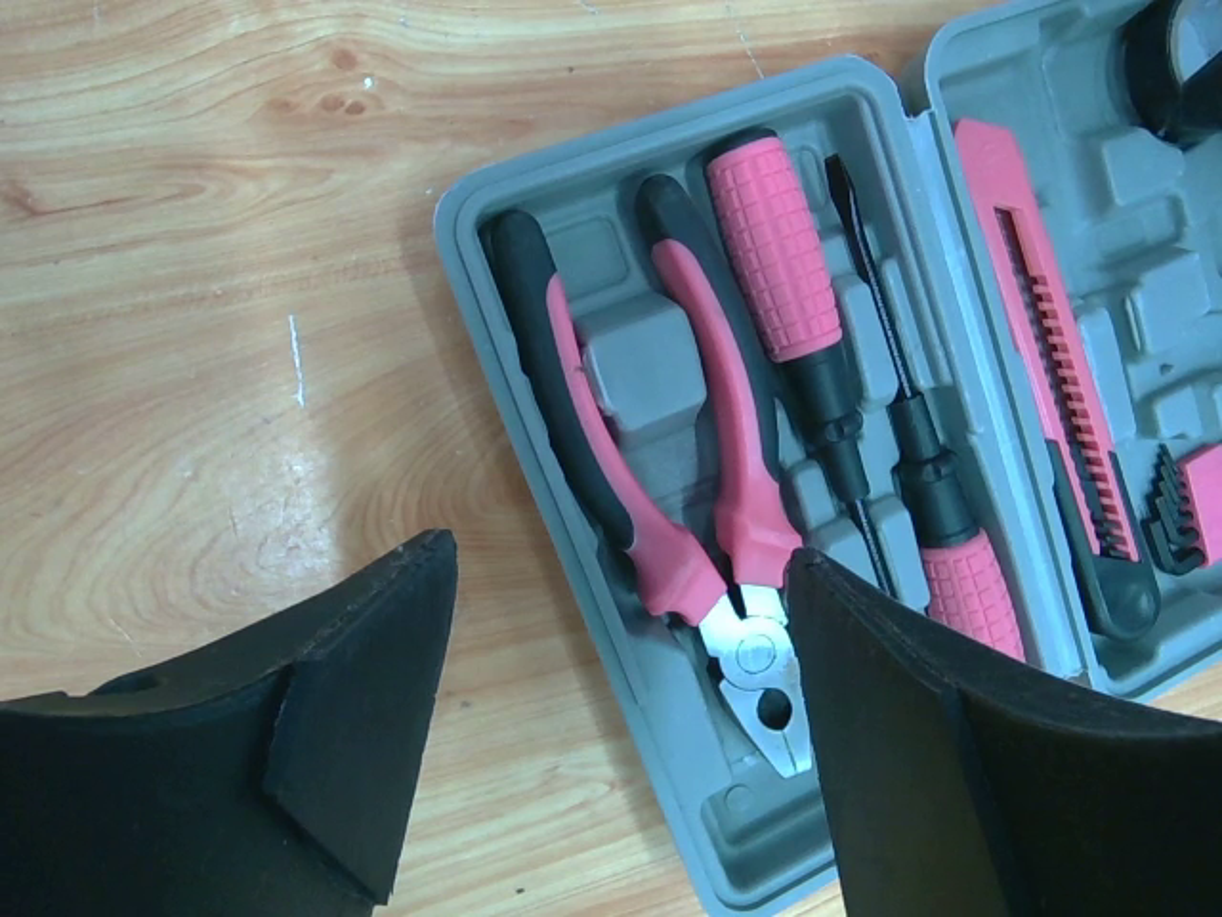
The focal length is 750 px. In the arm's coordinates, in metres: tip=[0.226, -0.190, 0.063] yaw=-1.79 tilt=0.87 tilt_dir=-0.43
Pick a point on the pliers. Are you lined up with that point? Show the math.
Pliers: at (680, 583)
Where the gripper would land, going straight down: (585, 535)
Error right in the picture ≈ 0.025 m
Error up in the picture ≈ -0.013 m
Picture right, in the arm's axes = (cos(yaw), sin(yaw)) = (cos(-1.79), sin(-1.79)) = (-0.217, -0.976)
Picture up, in the arm's axes = (-sin(yaw), cos(yaw)) = (0.976, -0.217)
Move = error right × picture right + error up × picture up = 0.025 × (-0.217, -0.976) + (-0.013) × (0.976, -0.217) = (-0.018, -0.022) m
New position = tip + move = (0.226, -0.190) + (-0.018, -0.022) = (0.208, -0.212) m
Distance to move = √((-0.018)² + (-0.022)²) = 0.028 m
Lined up (within 0.02 m)? 0.028 ≥ 0.02, so no
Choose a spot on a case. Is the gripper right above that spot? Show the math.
Case: at (1131, 201)
Where the gripper would land, going straight down: (585, 535)
Error right in the picture ≈ 0.159 m
Error up in the picture ≈ 0.097 m
Picture right, in the arm's axes = (cos(yaw), sin(yaw)) = (cos(-1.79), sin(-1.79)) = (-0.217, -0.976)
Picture up, in the arm's axes = (-sin(yaw), cos(yaw)) = (0.976, -0.217)
Move = error right × picture right + error up × picture up = 0.159 × (-0.217, -0.976) + 0.097 × (0.976, -0.217) = (0.060, -0.176) m
New position = tip + move = (0.226, -0.190) + (0.060, -0.176) = (0.286, -0.366) m
Distance to move = √(0.060² + (-0.176)²) = 0.186 m
Lined up (within 0.02 m)? 0.186 ≥ 0.02, so no
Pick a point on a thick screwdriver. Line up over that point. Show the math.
Thick screwdriver: at (969, 597)
Where the gripper would land, going straight down: (585, 535)
Error right in the picture ≈ 0.107 m
Error up in the picture ≈ -0.017 m
Picture right, in the arm's axes = (cos(yaw), sin(yaw)) = (cos(-1.79), sin(-1.79)) = (-0.217, -0.976)
Picture up, in the arm's axes = (-sin(yaw), cos(yaw)) = (0.976, -0.217)
Move = error right × picture right + error up × picture up = 0.107 × (-0.217, -0.976) + (-0.017) × (0.976, -0.217) = (-0.040, -0.101) m
New position = tip + move = (0.226, -0.190) + (-0.040, -0.101) = (0.186, -0.291) m
Distance to move = √((-0.040)² + (-0.101)²) = 0.109 m
Already lined up (within 0.02 m)? 0.109 ≥ 0.02, so no
